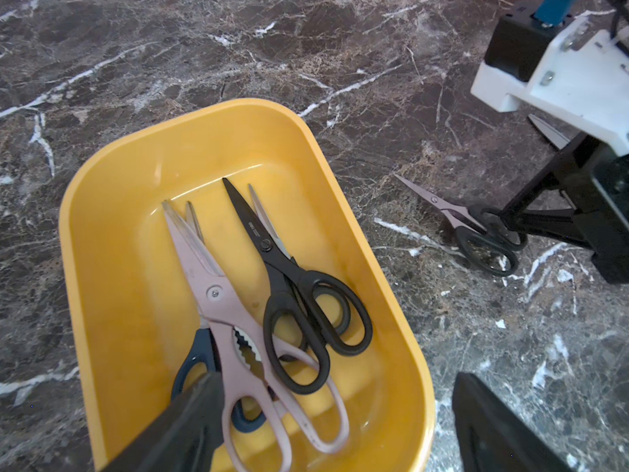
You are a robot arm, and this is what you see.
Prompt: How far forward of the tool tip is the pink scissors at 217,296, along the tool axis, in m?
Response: The axial distance from the jaws to the pink scissors at 217,296 is 0.105 metres.

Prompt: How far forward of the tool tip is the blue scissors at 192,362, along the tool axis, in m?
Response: The axial distance from the jaws to the blue scissors at 192,362 is 0.077 metres.

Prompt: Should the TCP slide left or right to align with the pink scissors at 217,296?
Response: Measured against the claw, the pink scissors at 217,296 lies left.

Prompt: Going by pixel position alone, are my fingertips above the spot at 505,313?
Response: No.

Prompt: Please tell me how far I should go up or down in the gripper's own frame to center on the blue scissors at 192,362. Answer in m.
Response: In the gripper's own frame, the vertical correction needed to align with the blue scissors at 192,362 is 0.084 metres down.

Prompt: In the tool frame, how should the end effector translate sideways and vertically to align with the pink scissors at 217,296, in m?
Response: To line the gripper up with the pink scissors at 217,296 in its own frame, it should move 0.086 metres left and 0.053 metres down.

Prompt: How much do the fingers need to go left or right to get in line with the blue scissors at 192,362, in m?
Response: Centering the tool tip on the blue scissors at 192,362 calls for a sideways translation of 0.099 metres left.

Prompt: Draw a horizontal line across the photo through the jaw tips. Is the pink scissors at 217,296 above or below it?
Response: The pink scissors at 217,296 appears above the jaw tips in the photo.

